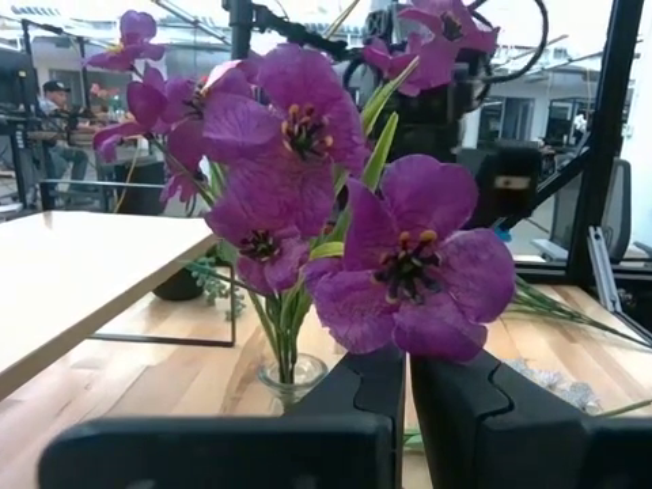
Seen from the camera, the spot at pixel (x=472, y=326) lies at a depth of 8.3 cm.
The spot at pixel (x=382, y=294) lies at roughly 9.0 cm from the camera.
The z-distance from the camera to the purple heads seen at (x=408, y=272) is 8.9 cm.
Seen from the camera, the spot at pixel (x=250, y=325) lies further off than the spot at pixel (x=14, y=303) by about 29.3 cm.
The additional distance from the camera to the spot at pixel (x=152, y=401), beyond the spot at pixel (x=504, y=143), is 6.1 cm.
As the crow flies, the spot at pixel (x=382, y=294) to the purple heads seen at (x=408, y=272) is 0.7 cm.
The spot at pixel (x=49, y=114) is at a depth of 368.9 cm.
